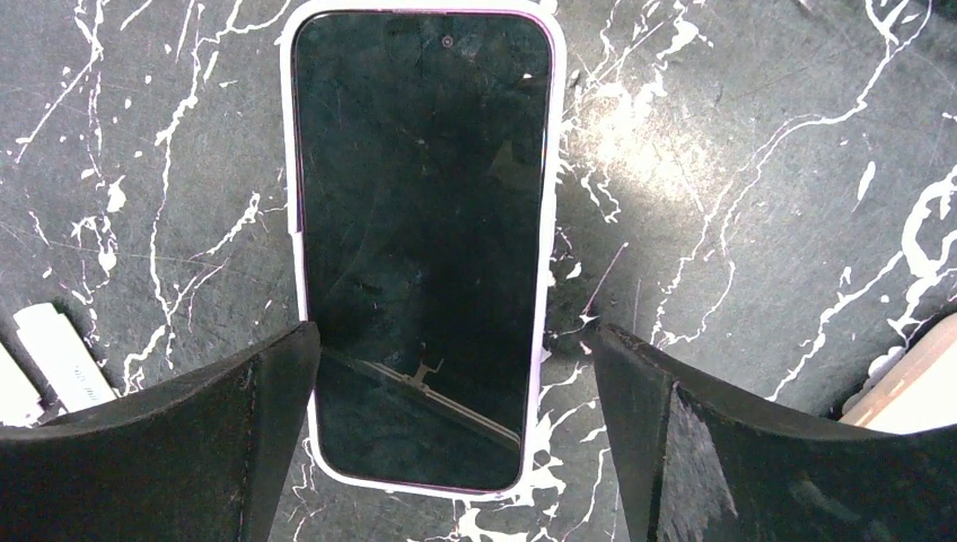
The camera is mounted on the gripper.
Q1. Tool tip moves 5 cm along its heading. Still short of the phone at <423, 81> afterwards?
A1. no

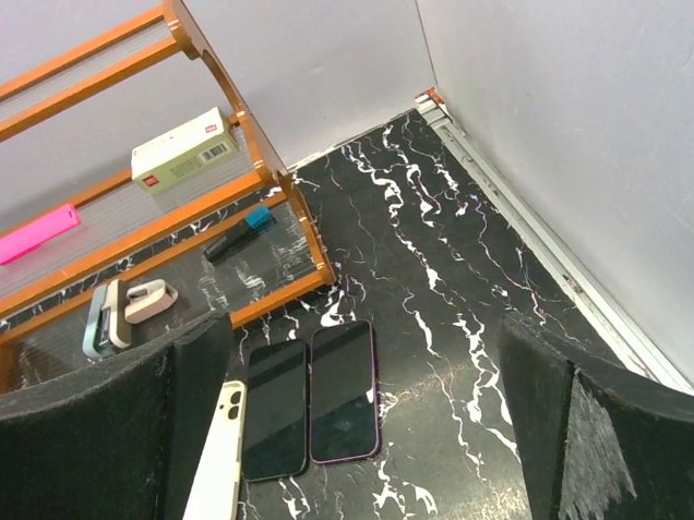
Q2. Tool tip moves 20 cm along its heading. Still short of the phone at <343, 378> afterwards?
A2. no

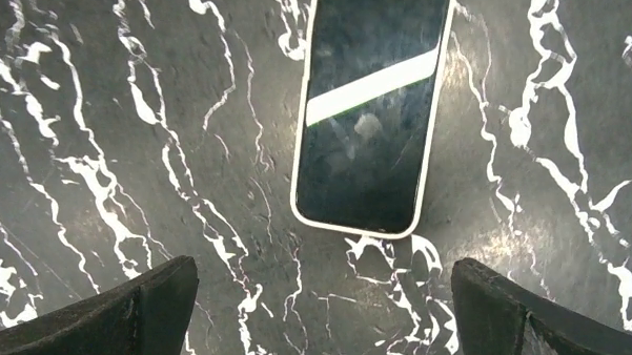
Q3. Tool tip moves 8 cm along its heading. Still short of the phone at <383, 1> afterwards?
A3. yes

